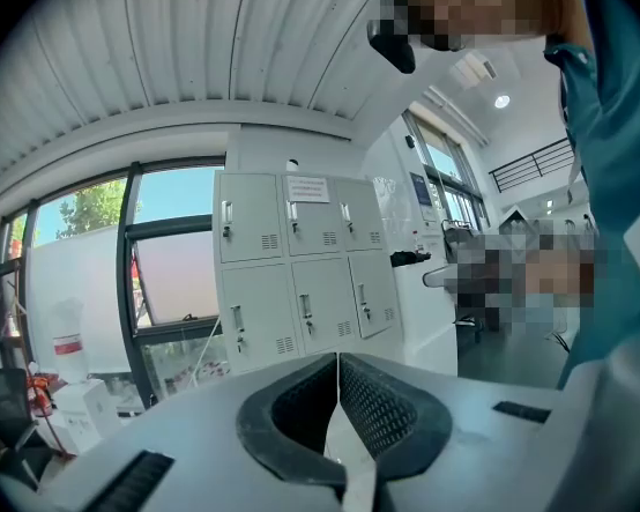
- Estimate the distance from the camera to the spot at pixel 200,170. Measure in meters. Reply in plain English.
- Estimated at 1.52 meters.
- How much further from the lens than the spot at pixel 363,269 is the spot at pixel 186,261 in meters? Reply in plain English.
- Roughly 0.43 meters.
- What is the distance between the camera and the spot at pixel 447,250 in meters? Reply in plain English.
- It's 2.09 meters away.
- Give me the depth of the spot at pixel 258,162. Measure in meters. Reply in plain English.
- Somewhere near 1.39 meters.
